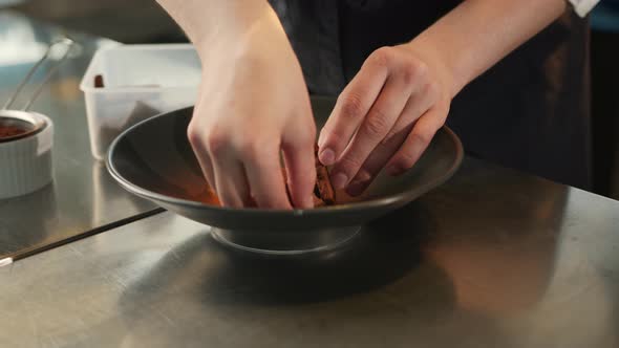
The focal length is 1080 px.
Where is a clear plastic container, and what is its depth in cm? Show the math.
Position in the image: (136, 87)
Endpoints: (87, 116), (195, 52)
Span in pixels = √((195 − 87)² + (116 − 52)²) = 126 px
Actual span ≈ 11.5 cm
Depth = focal length × actual span / span in pixels = 1080 × 11.5 / 126 = 98.6 cm
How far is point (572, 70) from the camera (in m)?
1.033
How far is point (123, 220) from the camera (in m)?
0.817
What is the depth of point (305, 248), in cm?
76.7
